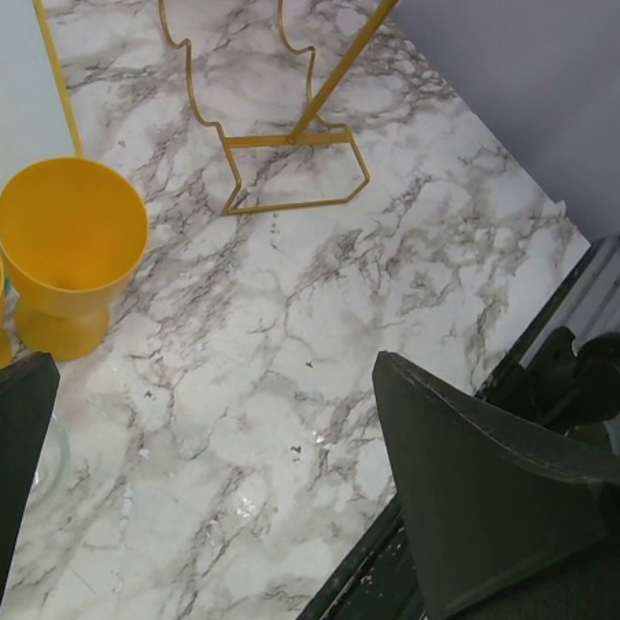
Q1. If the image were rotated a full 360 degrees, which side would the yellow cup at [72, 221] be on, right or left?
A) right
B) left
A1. B)

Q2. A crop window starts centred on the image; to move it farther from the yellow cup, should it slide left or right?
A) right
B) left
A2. A)

